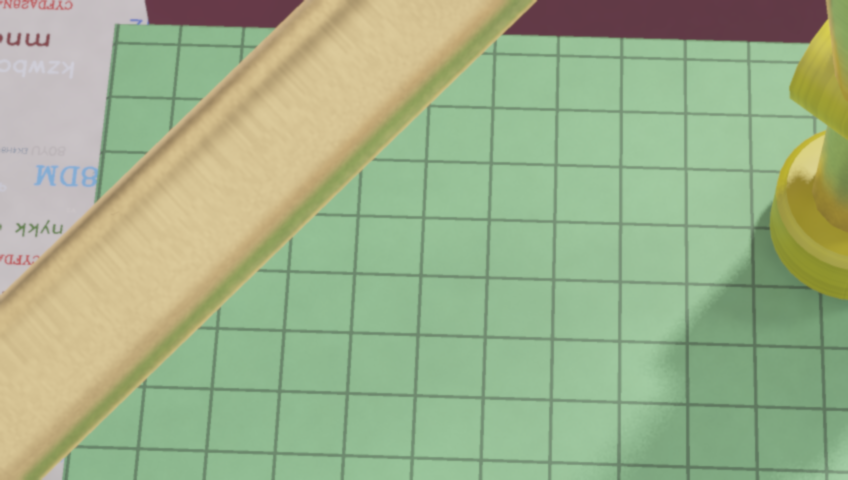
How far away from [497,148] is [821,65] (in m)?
0.193

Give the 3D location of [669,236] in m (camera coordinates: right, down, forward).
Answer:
(0.108, -0.002, 1.173)

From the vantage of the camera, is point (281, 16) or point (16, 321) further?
point (281, 16)

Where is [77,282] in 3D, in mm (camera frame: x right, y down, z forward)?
(-89, 11, 683)

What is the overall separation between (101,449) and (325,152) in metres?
0.468

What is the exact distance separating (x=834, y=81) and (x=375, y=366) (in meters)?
0.237

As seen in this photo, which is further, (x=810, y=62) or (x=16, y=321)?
(x=810, y=62)

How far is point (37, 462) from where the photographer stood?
0.692 m

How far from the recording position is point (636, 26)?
55.32 inches

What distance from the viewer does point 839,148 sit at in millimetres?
1087

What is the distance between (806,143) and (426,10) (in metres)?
0.503

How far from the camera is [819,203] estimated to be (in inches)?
44.61

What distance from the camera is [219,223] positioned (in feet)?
2.238

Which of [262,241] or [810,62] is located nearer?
[262,241]

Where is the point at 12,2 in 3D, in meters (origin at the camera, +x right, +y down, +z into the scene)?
(-0.325, -0.187, 2.095)

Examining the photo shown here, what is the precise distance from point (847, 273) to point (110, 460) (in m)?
0.323

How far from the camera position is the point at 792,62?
1216mm

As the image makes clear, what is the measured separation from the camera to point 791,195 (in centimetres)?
114.2

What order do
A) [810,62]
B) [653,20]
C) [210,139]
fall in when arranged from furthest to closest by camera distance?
[653,20], [810,62], [210,139]

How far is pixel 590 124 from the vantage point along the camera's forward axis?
3.941 ft

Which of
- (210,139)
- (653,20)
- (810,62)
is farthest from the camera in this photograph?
(653,20)

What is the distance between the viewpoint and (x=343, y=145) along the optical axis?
68.7 centimetres

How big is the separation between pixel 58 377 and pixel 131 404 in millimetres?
457
